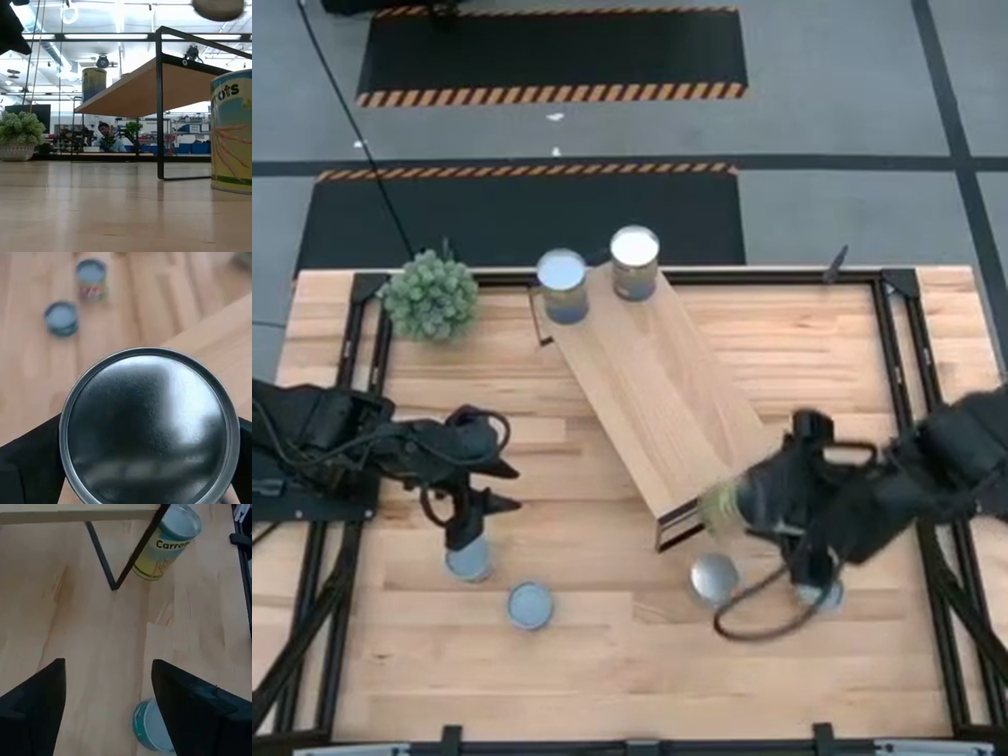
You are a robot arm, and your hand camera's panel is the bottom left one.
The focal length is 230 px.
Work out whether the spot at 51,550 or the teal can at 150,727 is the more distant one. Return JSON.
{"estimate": "spot at 51,550"}
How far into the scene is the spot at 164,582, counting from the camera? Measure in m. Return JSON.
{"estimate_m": 0.402}
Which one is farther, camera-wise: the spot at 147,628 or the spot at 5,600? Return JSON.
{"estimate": "spot at 147,628"}
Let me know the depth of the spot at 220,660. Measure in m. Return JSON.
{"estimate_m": 0.379}
